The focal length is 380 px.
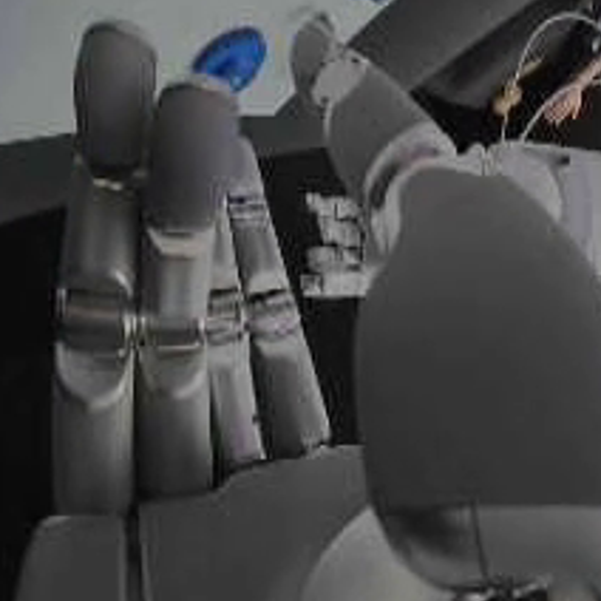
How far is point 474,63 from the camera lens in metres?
1.250

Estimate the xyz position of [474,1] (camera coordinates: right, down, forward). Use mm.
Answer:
(243, -331, 426)

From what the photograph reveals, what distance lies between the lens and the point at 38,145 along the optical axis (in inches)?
9.22

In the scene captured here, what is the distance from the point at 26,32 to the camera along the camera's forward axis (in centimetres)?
14.0

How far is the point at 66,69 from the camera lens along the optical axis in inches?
7.18

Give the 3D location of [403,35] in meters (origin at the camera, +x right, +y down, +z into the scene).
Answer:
(0.133, -0.274, 0.430)

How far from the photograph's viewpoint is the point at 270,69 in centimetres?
33.2

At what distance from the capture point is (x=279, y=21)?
0.863 ft

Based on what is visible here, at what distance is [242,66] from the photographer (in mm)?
265

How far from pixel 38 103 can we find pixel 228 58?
0.137 metres

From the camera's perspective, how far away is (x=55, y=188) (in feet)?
0.952

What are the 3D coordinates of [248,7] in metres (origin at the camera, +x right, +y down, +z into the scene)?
(-0.039, -0.161, 0.230)

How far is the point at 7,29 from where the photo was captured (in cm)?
13.1
